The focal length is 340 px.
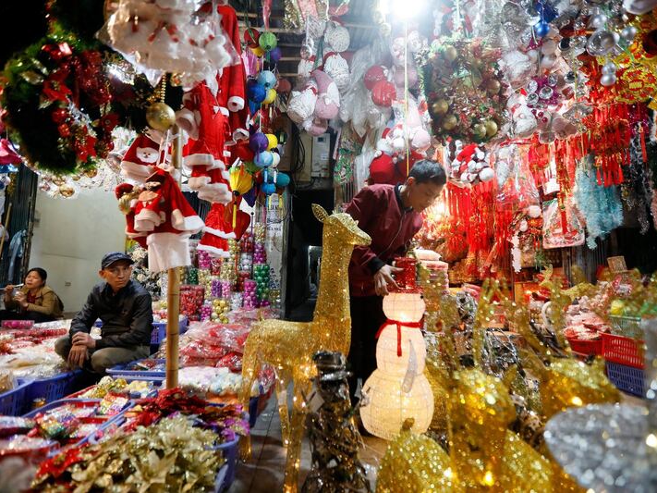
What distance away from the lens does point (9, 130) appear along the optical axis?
1.40m

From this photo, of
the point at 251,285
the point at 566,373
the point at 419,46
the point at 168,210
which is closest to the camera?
the point at 566,373

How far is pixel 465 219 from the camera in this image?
18.8ft

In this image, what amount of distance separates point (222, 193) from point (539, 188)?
4893 mm

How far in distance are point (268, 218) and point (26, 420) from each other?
498 centimetres

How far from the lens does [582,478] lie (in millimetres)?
443

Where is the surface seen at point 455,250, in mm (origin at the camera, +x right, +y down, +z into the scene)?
(2503, 73, 6665)

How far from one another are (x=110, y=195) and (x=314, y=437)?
7.88 metres

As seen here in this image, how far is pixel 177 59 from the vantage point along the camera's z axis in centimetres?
108

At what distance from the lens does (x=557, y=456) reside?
484 mm

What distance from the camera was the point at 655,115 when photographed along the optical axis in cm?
330

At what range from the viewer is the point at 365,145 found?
4.32 metres

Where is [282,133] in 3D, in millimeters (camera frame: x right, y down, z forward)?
(-693, -1698, 5159)

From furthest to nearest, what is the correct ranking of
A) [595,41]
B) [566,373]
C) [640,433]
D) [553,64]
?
1. [553,64]
2. [595,41]
3. [566,373]
4. [640,433]

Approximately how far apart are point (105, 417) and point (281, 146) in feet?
14.9

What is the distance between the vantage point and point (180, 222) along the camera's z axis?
4.88 feet

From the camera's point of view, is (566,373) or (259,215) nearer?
(566,373)

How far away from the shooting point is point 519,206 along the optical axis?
4.40 meters

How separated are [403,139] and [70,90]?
8.90 feet

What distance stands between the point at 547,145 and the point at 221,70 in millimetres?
4245

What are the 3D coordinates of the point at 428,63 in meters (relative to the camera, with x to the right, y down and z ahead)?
(0.85, -1.55, 2.87)
